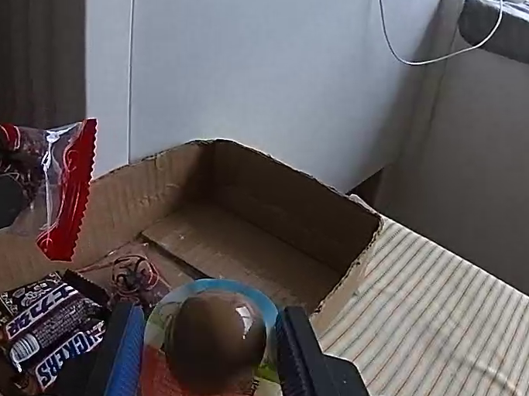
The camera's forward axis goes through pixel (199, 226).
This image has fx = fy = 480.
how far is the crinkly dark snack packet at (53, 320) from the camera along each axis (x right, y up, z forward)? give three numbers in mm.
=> (-84, -70, 253)
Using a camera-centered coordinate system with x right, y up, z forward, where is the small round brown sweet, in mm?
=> (3, -35, 111)
